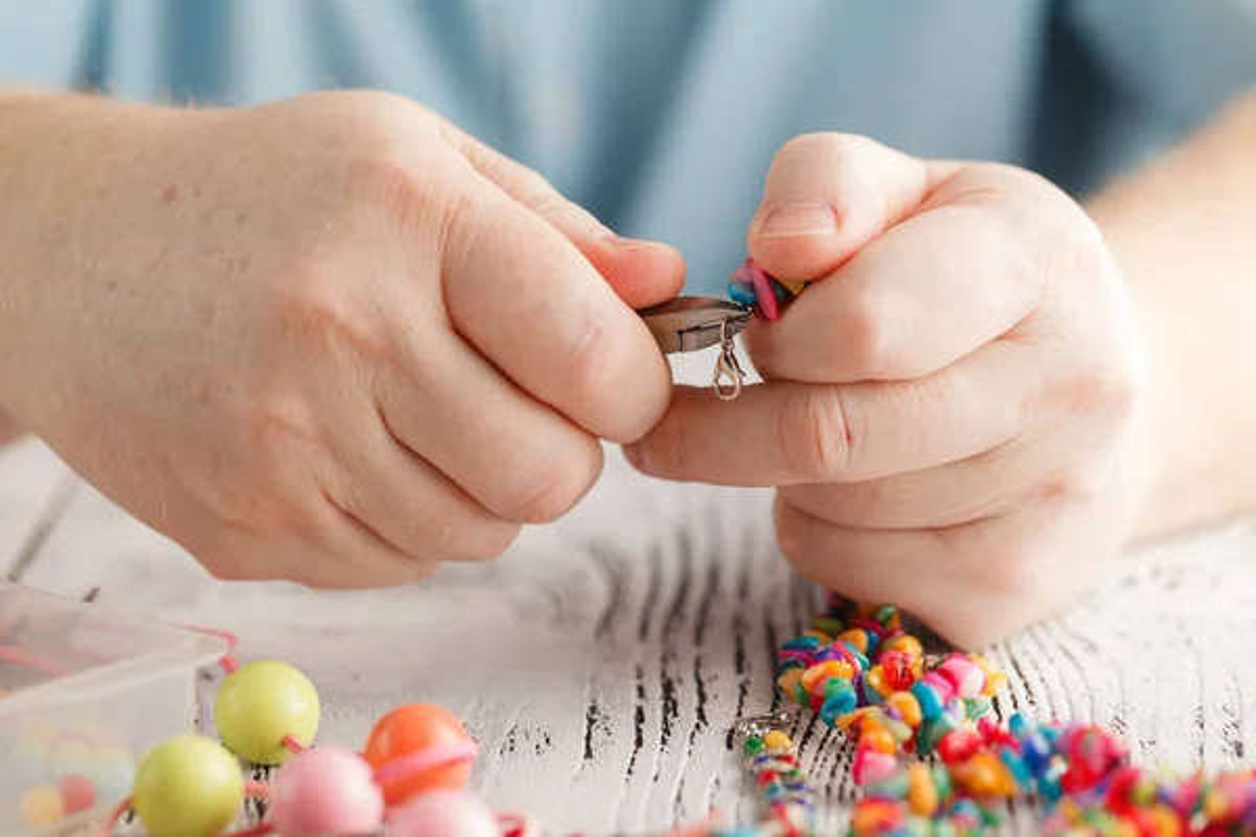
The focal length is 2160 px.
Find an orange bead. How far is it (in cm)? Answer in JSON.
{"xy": [413, 741], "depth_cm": 33.8}
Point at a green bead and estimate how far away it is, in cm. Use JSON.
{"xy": [266, 712], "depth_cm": 35.3}
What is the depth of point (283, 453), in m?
0.360
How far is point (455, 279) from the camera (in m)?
0.353
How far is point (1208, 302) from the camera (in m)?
0.482
